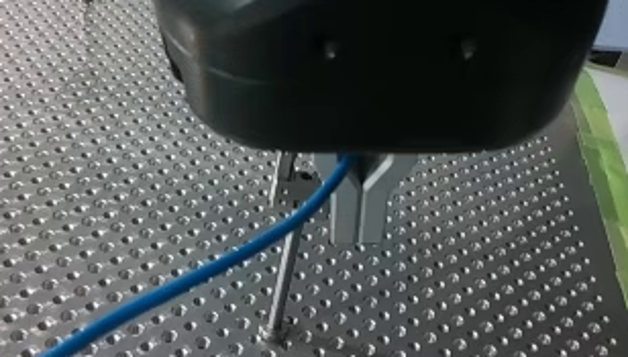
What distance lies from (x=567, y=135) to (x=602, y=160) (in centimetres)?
4.4

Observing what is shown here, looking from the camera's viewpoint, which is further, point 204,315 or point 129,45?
point 129,45

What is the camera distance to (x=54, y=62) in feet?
1.910

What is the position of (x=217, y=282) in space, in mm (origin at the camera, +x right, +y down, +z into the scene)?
(-64, 68, 405)

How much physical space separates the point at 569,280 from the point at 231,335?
0.263 m

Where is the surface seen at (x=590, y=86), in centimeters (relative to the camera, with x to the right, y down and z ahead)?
(33.7, -11.2, 76.3)

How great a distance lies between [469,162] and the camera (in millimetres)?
576

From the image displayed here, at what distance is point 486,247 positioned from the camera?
482 mm

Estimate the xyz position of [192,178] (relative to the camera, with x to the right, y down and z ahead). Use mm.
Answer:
(-95, 0, 485)

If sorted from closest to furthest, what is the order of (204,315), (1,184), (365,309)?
(204,315) → (365,309) → (1,184)

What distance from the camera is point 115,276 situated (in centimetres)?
39.4

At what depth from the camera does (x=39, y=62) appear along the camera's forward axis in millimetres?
578

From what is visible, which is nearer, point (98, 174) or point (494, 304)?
point (494, 304)

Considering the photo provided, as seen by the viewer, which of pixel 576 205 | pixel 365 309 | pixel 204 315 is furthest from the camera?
pixel 576 205

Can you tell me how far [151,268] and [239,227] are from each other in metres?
0.073

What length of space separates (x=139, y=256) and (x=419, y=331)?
0.193 meters

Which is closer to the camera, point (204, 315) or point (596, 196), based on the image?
point (204, 315)

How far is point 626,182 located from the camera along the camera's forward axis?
59.8 cm

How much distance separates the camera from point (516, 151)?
23.80 inches

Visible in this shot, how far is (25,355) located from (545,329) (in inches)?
12.99

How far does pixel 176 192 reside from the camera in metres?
0.469

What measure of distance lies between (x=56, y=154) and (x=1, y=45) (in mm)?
180

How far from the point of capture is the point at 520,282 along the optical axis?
0.460 metres
